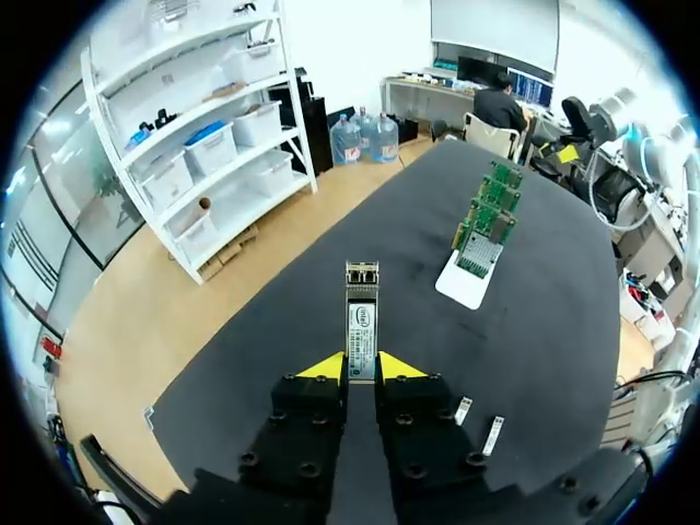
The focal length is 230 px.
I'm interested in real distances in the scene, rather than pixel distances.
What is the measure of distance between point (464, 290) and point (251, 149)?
4.560 ft

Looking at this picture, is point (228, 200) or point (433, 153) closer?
point (433, 153)

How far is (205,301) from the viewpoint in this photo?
1.222m

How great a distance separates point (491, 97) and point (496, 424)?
6.433ft

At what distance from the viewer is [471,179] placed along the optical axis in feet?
1.784

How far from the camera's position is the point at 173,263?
4.708 ft

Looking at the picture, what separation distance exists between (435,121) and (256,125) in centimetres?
114.7

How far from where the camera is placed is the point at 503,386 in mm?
246

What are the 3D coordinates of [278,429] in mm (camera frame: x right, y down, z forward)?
(-28, 55, 61)

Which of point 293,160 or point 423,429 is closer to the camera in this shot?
point 423,429

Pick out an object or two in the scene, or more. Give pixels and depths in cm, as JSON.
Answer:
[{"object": "module", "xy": [361, 312], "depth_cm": 11.5}]

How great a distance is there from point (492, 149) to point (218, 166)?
190.4 cm

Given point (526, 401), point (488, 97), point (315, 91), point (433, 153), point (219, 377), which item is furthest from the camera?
point (315, 91)

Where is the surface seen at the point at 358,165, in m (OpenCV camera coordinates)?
(-0.024, -0.965, 2.035)

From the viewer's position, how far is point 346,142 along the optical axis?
1856 millimetres

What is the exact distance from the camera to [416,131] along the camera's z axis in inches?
93.48

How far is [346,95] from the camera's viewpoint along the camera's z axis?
77.94 inches

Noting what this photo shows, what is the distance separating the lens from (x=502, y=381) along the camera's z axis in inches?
9.91
